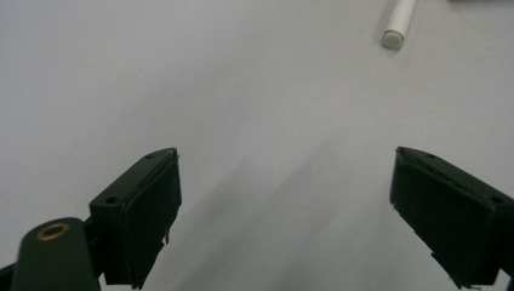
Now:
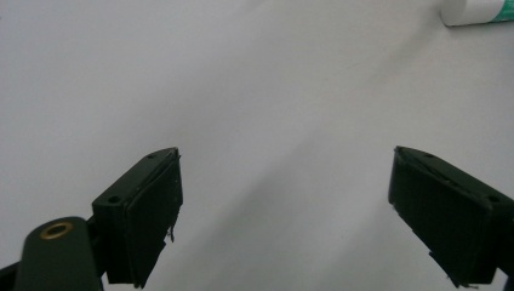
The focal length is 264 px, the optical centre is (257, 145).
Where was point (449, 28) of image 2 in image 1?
[449, 0]
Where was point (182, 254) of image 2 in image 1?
hidden
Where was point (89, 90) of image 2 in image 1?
[48, 64]
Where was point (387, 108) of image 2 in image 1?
[380, 85]
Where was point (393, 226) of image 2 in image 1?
[385, 214]
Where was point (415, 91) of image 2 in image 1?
[411, 67]
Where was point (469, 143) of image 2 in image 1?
[470, 123]
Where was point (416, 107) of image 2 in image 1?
[412, 84]
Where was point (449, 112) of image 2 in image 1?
[448, 89]
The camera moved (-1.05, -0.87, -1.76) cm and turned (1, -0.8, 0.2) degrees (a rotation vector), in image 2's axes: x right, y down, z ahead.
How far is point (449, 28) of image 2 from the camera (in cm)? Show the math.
Same point in image 1: (449, 0)
Lens distortion: small
Corrected for the turn = (449, 0) rotated by (-1, 0.8, -0.2) degrees = (452, 4)
Disparity in y = 4 - 28 = -24 px
Pixels from centre = 4 - 145 = -141 px
Depth = (focal length · move down - pixels from centre · move ahead) / disparity = (264 · (-0.87) - (-141) · (-1.76)) / (-24) = (-229.68 - 248.16) / (-24) = -477.84 / (-24) = 19.9 cm
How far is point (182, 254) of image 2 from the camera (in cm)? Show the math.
Same point in image 1: hidden, so can't triangulate
Estimated depth ≈ 13.9 cm
